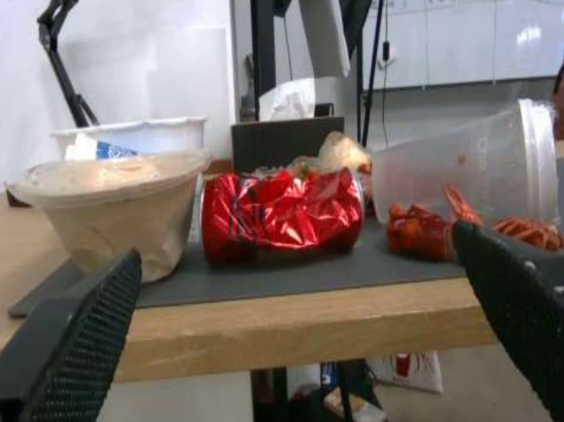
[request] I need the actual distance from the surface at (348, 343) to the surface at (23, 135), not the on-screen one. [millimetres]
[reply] approx 889 millimeters
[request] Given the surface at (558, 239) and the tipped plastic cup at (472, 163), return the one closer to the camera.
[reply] Closer: the surface at (558, 239)
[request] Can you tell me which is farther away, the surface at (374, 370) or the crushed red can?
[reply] The more distant is the surface at (374, 370).
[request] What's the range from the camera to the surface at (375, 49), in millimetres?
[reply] The camera is 1618 millimeters from the surface at (375, 49).
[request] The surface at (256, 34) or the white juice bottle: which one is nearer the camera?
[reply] I don't see a white juice bottle.
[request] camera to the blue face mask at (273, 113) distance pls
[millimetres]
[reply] I can't tell, because I don't see any blue face mask.
